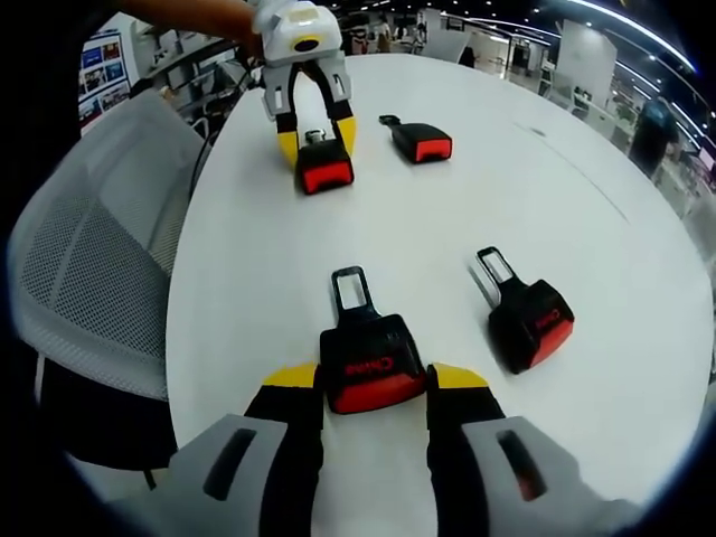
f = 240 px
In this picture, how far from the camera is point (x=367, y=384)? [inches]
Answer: 4.0 inches
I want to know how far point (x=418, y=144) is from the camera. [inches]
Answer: 8.8 inches
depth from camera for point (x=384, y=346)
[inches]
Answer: 4.6 inches
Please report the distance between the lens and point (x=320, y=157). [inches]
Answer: 8.2 inches
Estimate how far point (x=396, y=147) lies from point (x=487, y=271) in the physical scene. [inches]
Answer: 7.9 inches
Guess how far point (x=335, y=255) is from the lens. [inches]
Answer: 6.9 inches
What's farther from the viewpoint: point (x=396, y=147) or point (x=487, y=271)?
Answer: Point (x=396, y=147)
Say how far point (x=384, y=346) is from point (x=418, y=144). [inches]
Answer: 8.1 inches
